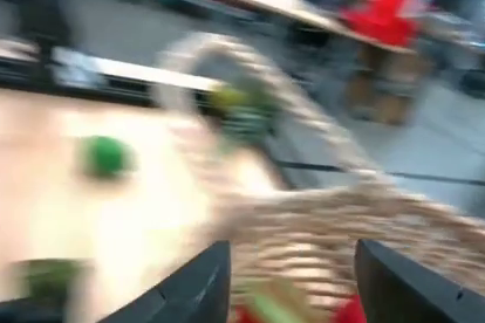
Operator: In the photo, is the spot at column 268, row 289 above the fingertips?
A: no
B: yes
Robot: A: no
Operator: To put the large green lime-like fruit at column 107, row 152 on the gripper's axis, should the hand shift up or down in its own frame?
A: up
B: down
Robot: B: down
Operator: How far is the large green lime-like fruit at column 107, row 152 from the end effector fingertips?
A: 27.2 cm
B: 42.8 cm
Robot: B: 42.8 cm
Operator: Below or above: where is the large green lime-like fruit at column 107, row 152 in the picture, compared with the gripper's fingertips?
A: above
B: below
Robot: A: above
